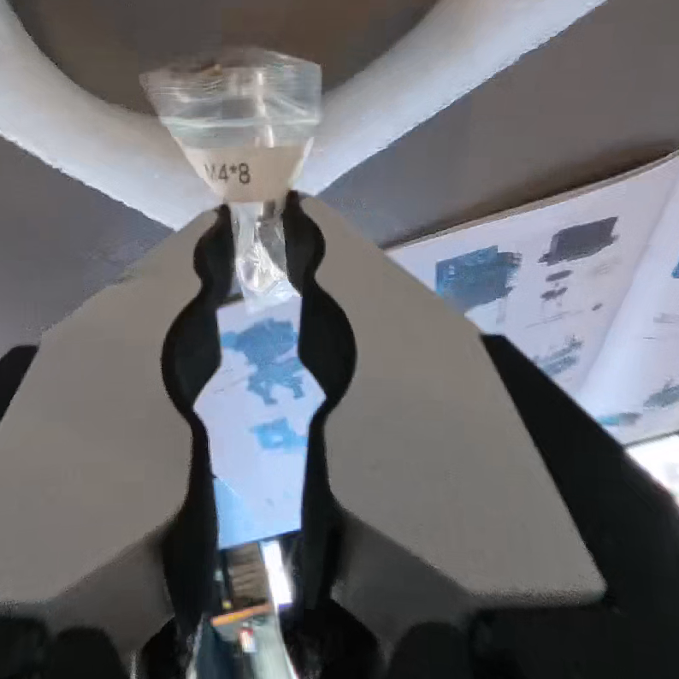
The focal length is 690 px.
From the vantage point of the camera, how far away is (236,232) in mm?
132

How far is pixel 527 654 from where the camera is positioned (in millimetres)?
65

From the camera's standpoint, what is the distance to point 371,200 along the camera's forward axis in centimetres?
20.4

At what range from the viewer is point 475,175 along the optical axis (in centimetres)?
21.0

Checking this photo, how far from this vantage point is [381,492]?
77mm

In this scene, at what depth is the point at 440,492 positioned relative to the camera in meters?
0.078
